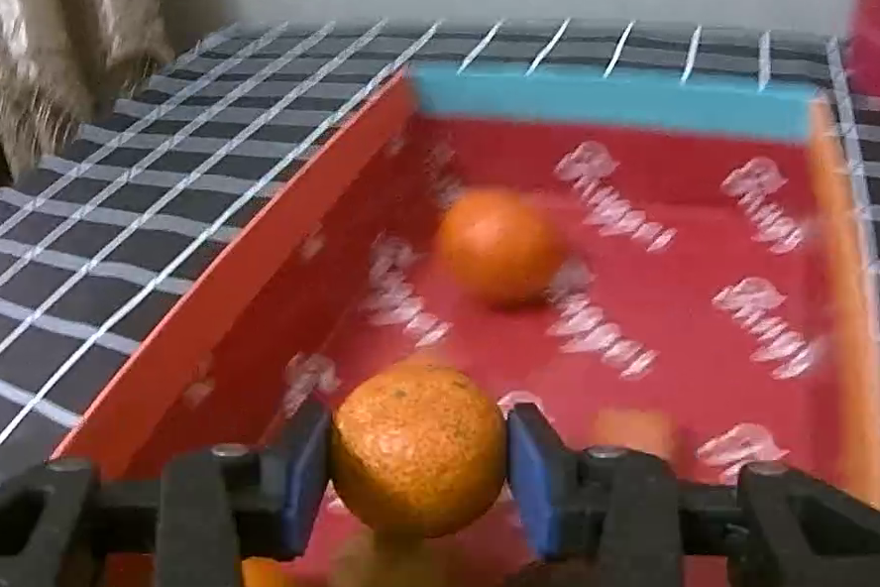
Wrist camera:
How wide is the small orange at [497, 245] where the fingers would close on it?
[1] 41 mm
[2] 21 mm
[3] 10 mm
1
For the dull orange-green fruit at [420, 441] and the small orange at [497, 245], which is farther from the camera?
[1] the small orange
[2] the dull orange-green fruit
1
